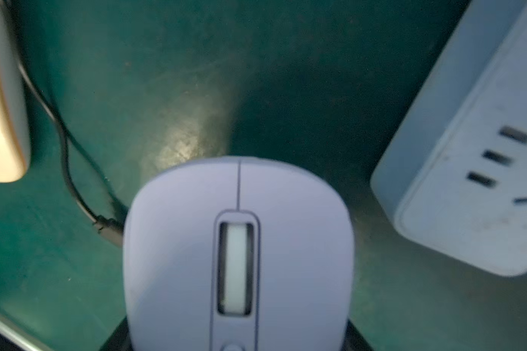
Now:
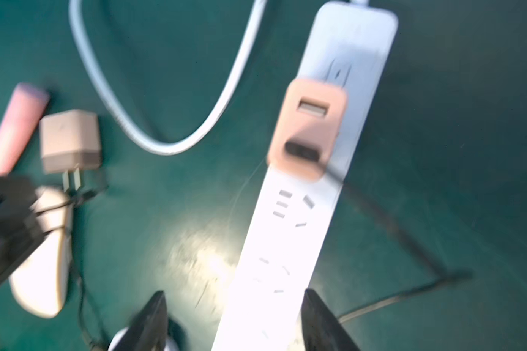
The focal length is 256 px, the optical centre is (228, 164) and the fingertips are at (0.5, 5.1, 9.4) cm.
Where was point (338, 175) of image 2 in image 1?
out of view
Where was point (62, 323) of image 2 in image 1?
[35, 195]
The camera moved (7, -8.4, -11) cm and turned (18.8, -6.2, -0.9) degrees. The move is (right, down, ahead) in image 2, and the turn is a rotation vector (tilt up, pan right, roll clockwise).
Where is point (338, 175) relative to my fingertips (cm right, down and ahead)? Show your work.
Match in image 1: out of view, so can't triangulate
Depth by eye ~ 14.8 cm
Right of the camera = (x - centre x) * depth / focal length = (338 - 228) * 14.8 / 256 = 6.4 cm
Down from the camera = (y - centre y) * depth / focal length = (175 - 164) * 14.8 / 256 = 0.6 cm
Offset = (right, down, depth) - fingertips = (6.4, 0.6, 14.8) - (0.5, 5.1, 9.4) = (5.9, -4.5, 5.4) cm
Between the fingers? no
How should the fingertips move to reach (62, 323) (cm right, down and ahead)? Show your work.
Match in image 1: (35, 195)
Lens distortion: small, but non-square pixels can throw off triangulation
Depth by eye ~ 24.7 cm
Right of the camera ~ -16.1 cm
Down from the camera ~ 14.4 cm
Offset = (right, down, depth) - fingertips = (-16.1, 14.4, 24.7) - (0.5, 5.1, 9.4) = (-16.6, 9.3, 15.3) cm
Between the fingers? no
